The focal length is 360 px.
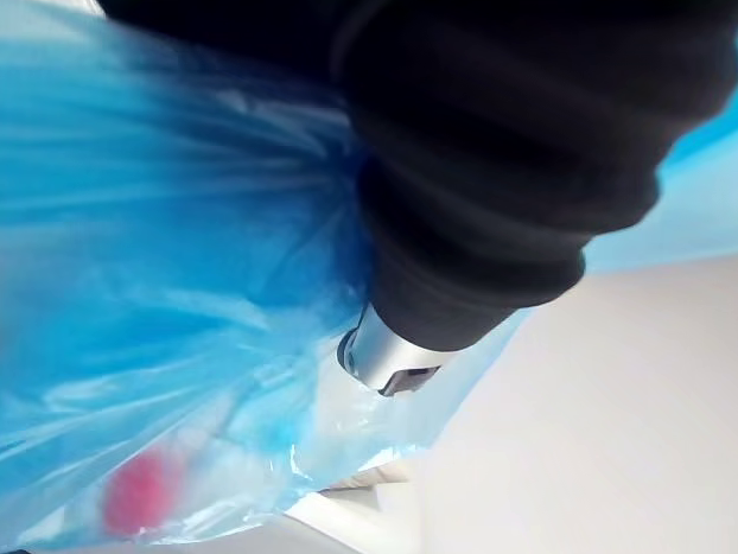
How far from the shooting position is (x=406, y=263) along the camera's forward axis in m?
0.098

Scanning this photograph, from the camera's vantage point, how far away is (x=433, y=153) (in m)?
0.074

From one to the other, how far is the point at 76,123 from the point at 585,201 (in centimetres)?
14.2

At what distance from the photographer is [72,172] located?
11.2 centimetres

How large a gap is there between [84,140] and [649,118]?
146 mm

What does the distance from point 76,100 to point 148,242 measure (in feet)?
0.150

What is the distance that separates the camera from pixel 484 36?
0.059 meters

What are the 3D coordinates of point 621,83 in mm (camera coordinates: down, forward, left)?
(-34, 63, -44)

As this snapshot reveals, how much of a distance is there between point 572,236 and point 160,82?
130mm

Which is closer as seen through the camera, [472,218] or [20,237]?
[472,218]

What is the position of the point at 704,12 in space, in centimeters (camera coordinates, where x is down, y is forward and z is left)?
(-4.6, 6.1, -5.9)

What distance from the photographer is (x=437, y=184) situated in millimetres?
77

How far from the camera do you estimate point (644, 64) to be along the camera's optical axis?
2.56 inches

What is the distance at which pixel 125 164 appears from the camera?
119 millimetres

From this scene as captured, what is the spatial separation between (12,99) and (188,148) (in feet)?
0.148

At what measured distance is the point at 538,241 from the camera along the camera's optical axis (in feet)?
0.274

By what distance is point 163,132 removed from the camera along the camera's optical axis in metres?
0.122

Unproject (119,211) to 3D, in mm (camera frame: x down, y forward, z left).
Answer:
(-21, 121, 83)

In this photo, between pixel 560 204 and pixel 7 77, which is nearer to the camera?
pixel 560 204

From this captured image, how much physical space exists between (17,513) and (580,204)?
0.224 m

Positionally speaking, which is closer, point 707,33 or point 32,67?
point 707,33
